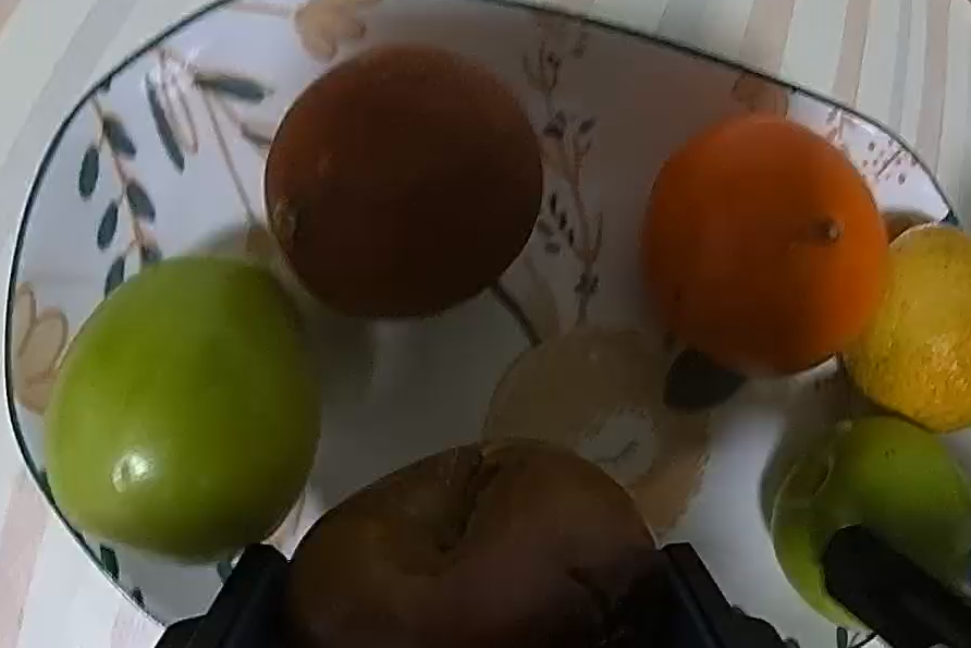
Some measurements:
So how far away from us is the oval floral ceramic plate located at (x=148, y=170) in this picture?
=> 5.4 in.
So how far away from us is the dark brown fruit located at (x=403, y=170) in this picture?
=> 4.2 in.
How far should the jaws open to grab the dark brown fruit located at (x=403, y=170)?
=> 2.0 in.
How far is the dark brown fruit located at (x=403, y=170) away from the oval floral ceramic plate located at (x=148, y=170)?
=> 2.8 in.
